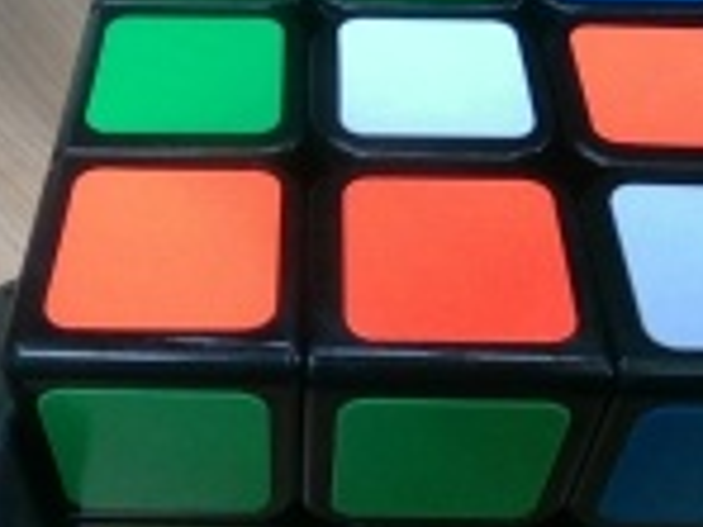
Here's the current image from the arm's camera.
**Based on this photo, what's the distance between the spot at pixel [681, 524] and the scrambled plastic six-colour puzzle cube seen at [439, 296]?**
2.8 cm

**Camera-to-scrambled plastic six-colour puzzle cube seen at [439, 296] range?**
7.0 cm

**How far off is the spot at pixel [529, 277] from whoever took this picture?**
7.2 cm

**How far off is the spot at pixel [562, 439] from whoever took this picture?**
7.2 cm

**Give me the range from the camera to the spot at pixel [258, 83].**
8.2 cm

